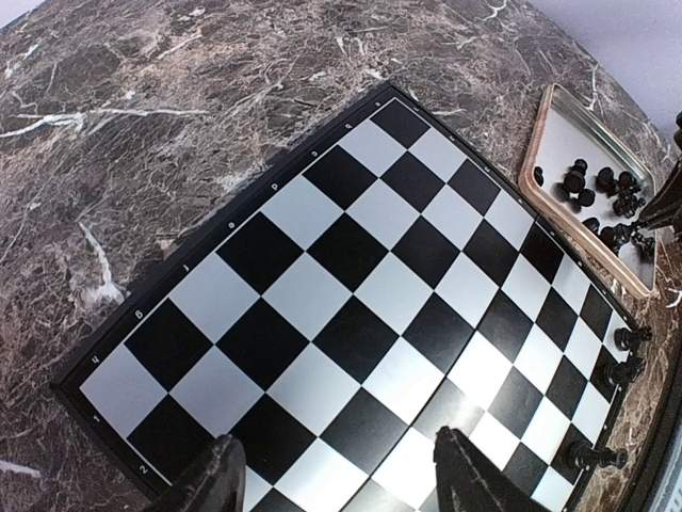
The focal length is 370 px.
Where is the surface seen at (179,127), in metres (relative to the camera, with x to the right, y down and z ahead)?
(-0.098, -0.083, 0.211)

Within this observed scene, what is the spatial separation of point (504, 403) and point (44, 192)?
0.986 ft

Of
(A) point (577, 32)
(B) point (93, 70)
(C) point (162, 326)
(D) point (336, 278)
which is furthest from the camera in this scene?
(A) point (577, 32)

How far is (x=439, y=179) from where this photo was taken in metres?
0.215

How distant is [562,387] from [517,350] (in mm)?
45

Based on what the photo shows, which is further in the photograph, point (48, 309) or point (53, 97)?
point (53, 97)

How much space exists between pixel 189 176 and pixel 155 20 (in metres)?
0.173

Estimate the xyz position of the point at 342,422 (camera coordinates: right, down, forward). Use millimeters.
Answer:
(5, 76, 157)

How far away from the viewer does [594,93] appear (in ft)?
1.137

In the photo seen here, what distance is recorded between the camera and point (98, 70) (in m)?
0.214

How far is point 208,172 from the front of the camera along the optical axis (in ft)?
0.669

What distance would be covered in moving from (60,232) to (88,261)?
30mm

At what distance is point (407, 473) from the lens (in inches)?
6.05

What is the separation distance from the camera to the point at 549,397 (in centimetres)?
18.1

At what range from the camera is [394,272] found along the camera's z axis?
18.8 cm

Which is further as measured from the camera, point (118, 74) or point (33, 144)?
point (118, 74)

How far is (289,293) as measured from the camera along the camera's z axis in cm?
17.3

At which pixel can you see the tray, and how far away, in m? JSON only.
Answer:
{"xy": [546, 112], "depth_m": 0.279}
